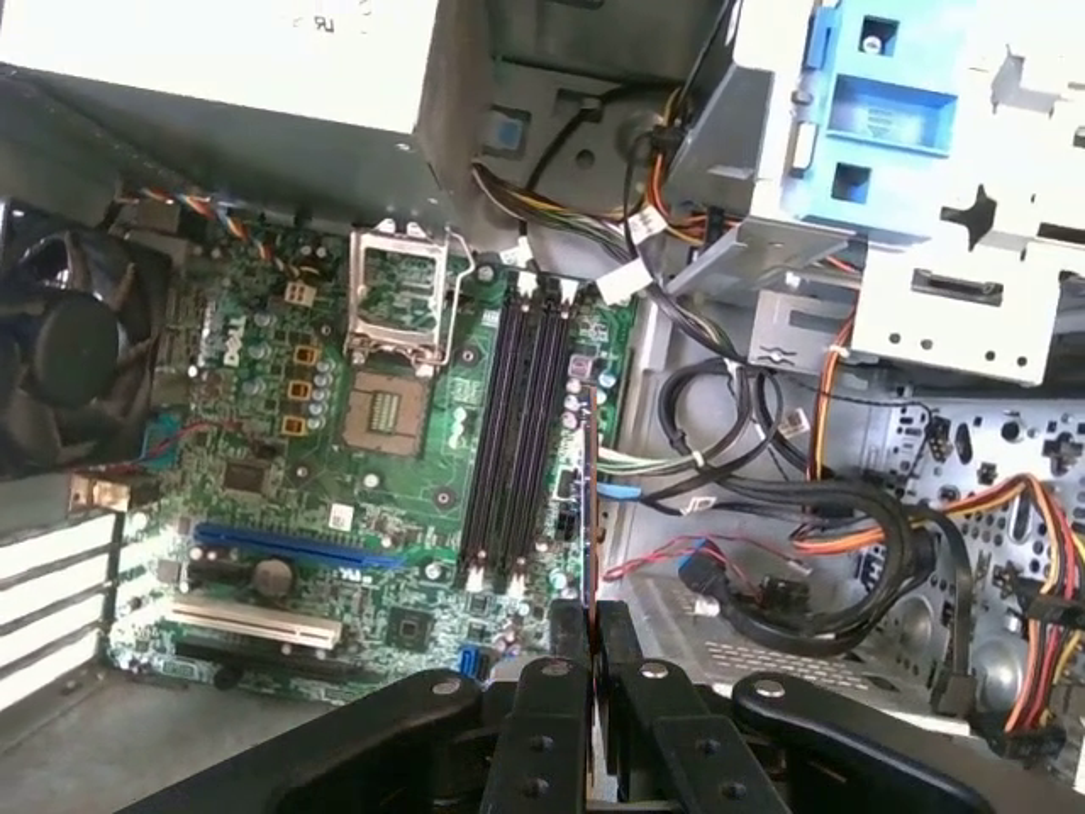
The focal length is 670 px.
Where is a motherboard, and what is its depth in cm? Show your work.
Location: (356, 501)
Opposite edges: (309, 699), (381, 235)
Apparent span = sqrt((381 - 309)^2 + (699 - 235)^2) = 470 px
Real span ≈ 24.4 cm
Distance from the camera = focal length * real span / apparent span = 670 * 24.4 / 470 = 34.8 cm
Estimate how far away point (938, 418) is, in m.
0.325
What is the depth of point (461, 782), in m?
0.104
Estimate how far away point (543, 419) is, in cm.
34.3
